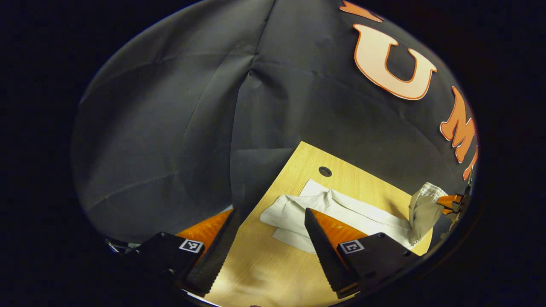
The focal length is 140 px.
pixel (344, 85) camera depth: 194 millimeters
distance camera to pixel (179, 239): 62 millimeters
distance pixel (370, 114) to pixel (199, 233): 322 millimeters
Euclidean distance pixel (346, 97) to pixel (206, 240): 306 millimeters
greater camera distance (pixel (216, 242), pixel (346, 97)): pixel (346, 97)
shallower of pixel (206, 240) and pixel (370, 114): pixel (206, 240)
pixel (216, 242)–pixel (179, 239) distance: 28 millimeters
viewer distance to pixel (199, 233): 83 millimeters
